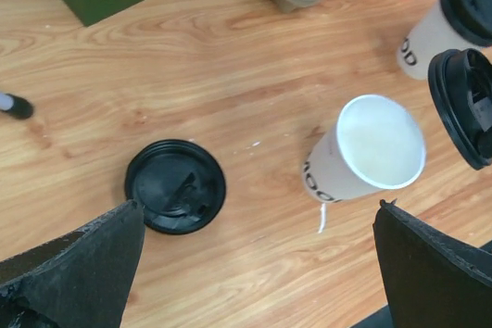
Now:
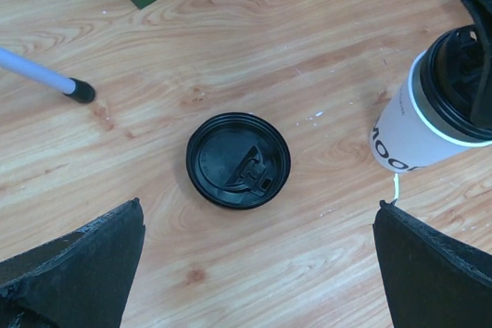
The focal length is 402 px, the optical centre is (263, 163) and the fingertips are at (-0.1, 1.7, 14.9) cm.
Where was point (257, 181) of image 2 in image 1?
[193, 207]
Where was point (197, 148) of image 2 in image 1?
[136, 172]
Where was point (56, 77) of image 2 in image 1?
out of view
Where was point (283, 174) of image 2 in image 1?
[218, 201]
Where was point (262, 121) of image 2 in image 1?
[201, 149]
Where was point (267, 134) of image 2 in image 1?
[205, 162]
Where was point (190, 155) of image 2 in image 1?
[129, 178]
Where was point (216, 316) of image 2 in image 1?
out of view
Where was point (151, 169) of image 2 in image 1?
[88, 190]
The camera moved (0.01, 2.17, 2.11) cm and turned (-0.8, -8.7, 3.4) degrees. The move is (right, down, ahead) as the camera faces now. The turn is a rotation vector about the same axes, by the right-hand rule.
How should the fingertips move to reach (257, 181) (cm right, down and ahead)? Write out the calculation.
In image 1: (193, 207)
Lens distortion: small
Without the rotation = (193, 207) rotated by (0.8, 8.7, -3.4) degrees = (257, 203)
Parallax in y = 203 − 181 = 22 px
Pixels from centre = 203 − 163 = 40 px
Depth = (focal length × move down − pixels from centre × move ahead) / parallax = (402 × 2.17 − 40 × 2.11) / 22 = (872.34 − 84.4) / 22 = 787.94 / 22 = 35.8 cm
Right of the camera = (x − centre x) × depth / focal length = (257 − 263) × 35.8 / 402 = -0.5 cm
Down from the camera = (y − centre y) × depth / focal length = (181 − 163) × 35.8 / 402 = 1.6 cm
From the fingertips = (right, down, depth) − fingertips = (-0.5, 1.6, 35.8) − (-0.1, 1.7, 14.9) = (-0.4, -0.1, 20.9) cm
Would closing now pinch that exact spot? no
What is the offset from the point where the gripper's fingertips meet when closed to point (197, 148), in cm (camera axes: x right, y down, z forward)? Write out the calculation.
In image 1: (136, 172)
Lens distortion: small
Without the rotation = (136, 172) rotated by (0.8, 8.7, -3.4) degrees = (201, 172)
Parallax in y = 172 − 148 = 24 px
Pixels from centre = 172 − 163 = 9 px
Depth = (focal length × move down − pixels from centre × move ahead) / parallax = (402 × 2.17 − 9 × 2.11) / 24 = (872.34 − 18.99) / 24 = 853.35 / 24 = 35.6 cm
Right of the camera = (x − centre x) × depth / focal length = (197 − 263) × 35.6 / 402 = -5.8 cm
Down from the camera = (y − centre y) × depth / focal length = (148 − 163) × 35.6 / 402 = -1.3 cm
From the fingertips = (right, down, depth) − fingertips = (-5.8, -1.3, 35.6) − (-0.1, 1.7, 14.9) = (-5.7, -3.0, 20.7) cm
Would closing now pinch that exact spot? no
